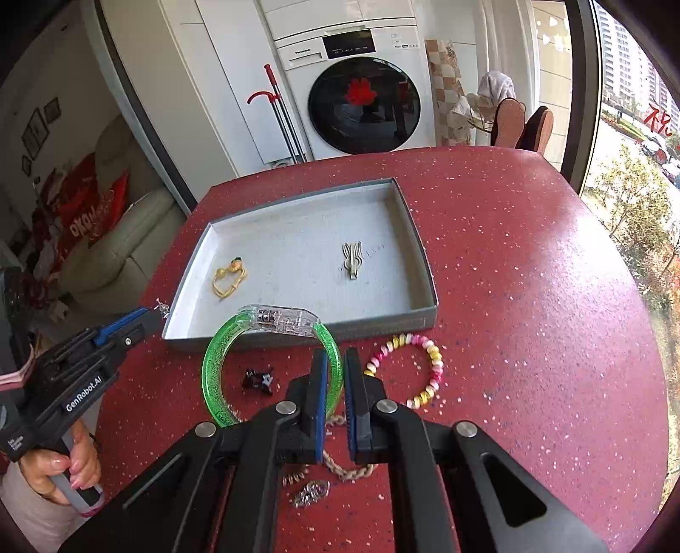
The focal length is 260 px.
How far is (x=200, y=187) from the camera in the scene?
1.005 meters

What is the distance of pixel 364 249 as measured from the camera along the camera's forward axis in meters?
0.303

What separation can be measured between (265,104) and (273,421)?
4.288 feet

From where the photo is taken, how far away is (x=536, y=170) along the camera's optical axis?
334mm

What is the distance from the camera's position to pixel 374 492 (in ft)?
0.512

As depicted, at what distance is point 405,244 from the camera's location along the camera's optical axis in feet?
0.952

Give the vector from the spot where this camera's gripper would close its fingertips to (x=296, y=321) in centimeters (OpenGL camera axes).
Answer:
(-2.0, 2.1, -0.3)

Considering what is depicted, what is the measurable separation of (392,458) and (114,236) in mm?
1184

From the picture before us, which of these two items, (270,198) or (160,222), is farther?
(160,222)

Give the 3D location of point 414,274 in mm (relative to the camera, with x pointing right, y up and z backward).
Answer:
(85, 17, -263)

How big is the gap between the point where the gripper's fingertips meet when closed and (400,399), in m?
0.104

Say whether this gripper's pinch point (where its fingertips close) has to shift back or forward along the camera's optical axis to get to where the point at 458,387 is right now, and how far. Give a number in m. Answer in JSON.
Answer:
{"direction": "forward", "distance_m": 0.061}

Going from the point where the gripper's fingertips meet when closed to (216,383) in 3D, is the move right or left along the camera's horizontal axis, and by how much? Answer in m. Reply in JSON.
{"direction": "left", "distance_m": 0.063}

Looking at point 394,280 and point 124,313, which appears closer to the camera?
point 394,280

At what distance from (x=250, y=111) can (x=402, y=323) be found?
1252mm

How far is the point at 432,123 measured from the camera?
0.990m

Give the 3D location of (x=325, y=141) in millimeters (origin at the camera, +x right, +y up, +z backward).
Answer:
(-36, 714, -1110)

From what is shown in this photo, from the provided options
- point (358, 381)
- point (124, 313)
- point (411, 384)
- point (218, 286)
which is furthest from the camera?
point (124, 313)

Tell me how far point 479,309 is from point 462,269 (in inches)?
2.08

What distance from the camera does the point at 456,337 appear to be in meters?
0.217

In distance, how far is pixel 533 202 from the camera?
0.956 ft

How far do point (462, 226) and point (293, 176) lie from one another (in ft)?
1.094

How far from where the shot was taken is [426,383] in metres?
0.201

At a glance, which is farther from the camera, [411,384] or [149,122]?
[149,122]

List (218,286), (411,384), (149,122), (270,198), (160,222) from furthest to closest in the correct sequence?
(160,222) > (149,122) > (270,198) > (218,286) > (411,384)

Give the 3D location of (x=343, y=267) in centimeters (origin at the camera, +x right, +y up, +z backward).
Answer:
(1.2, 2.6, -29.3)

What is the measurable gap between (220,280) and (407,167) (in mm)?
354
